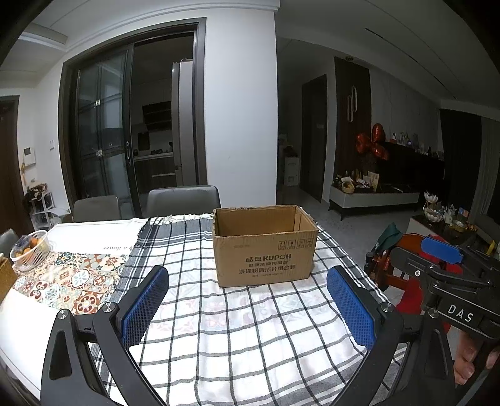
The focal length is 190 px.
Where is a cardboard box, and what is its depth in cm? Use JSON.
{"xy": [261, 245], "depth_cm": 40.1}
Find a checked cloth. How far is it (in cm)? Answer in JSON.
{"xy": [277, 343], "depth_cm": 30.1}
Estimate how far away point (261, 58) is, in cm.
120.0
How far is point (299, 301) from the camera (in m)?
0.40
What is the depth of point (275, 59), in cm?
121.8
